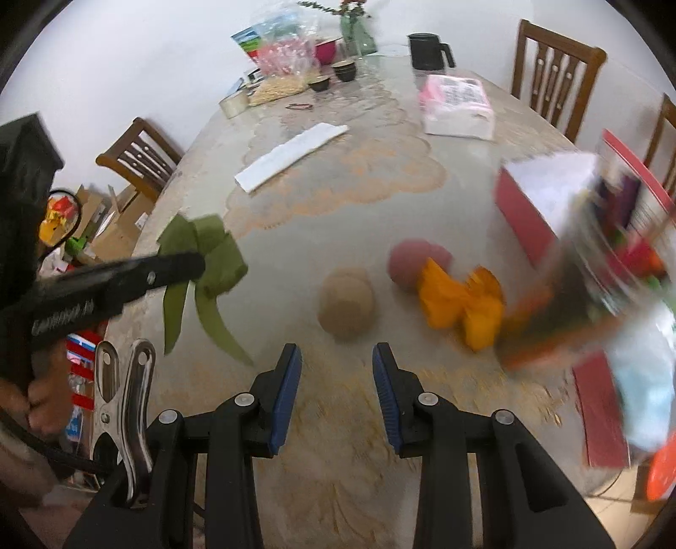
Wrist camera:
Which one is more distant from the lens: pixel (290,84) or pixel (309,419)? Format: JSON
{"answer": "pixel (290,84)"}

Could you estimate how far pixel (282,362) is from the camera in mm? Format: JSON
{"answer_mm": 101}

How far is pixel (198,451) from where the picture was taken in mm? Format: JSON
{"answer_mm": 60}

